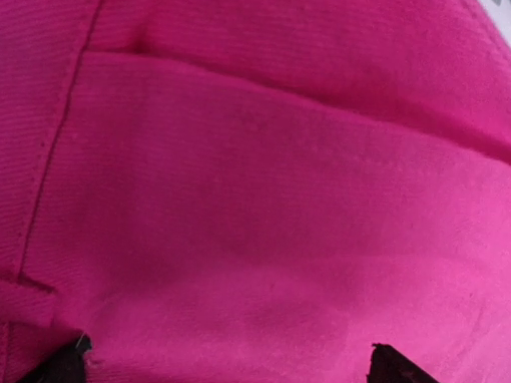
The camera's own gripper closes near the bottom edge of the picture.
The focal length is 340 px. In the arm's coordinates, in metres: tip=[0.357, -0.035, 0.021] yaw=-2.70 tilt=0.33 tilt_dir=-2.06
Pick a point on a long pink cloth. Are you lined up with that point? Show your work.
Long pink cloth: at (242, 169)
Where the gripper would land: (219, 351)
Error right in the image ≈ 0.008 m
Error up in the image ≈ 0.057 m
Image right, in the arm's axes = (cos(yaw), sin(yaw)) = (cos(-2.70), sin(-2.70)) = (-0.904, -0.427)
Image up, in the arm's axes = (-sin(yaw), cos(yaw)) = (0.427, -0.904)
Move = error right * image right + error up * image up = 0.008 * (-0.904, -0.427) + 0.057 * (0.427, -0.904) = (0.017, -0.055) m
New position = tip + move = (0.357, -0.035) + (0.017, -0.055) = (0.374, -0.090) m
Distance to move = sqrt(0.017^2 + (-0.055)^2) = 0.058 m
Lined up (within 0.02 m)? 0.058 >= 0.02, so no
